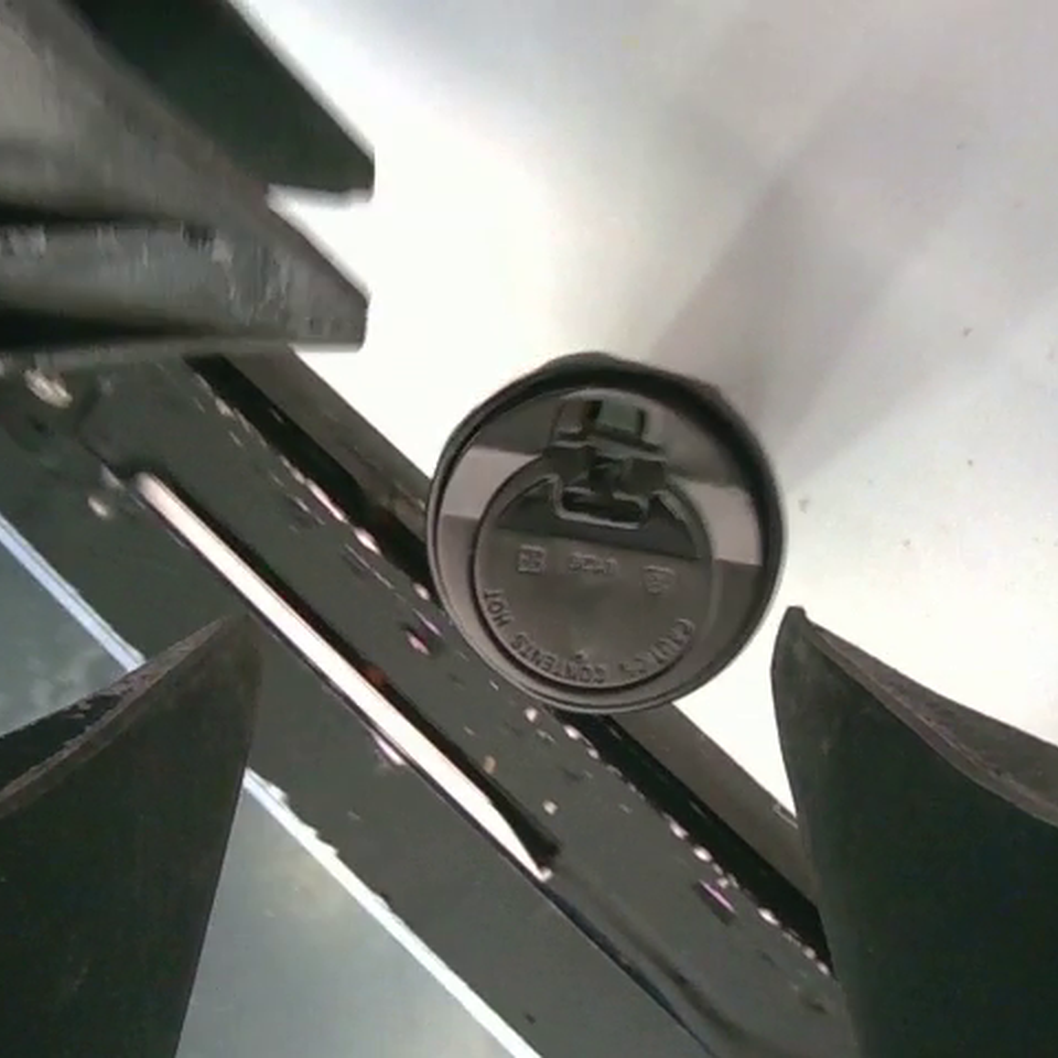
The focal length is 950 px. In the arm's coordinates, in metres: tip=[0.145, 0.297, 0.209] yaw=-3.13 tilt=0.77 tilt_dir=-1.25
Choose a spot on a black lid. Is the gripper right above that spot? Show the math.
Black lid: at (602, 534)
Going straight down, the gripper lands at: (615, 544)
Offset right in the picture ≈ -0.003 m
Offset up in the picture ≈ 0.003 m
Picture right, in the arm's axes = (cos(yaw), sin(yaw)) = (cos(-3.13), sin(-3.13)) = (-1.000, -0.012)
Picture up, in the arm's axes = (-sin(yaw), cos(yaw)) = (0.012, -1.000)
Move = offset right * picture right + offset up * picture up = -0.003 * (-1.000, -0.012) + 0.003 * (0.012, -1.000) = (0.003, -0.003) m
Goal = tip + move = (0.145, 0.297) + (0.003, -0.003) = (0.148, 0.294) m
Length of the move = sqrt(0.003^2 + (-0.003)^2) = 0.004 m
Lined up (within 0.02 m)? 0.004 < 0.02, so yes
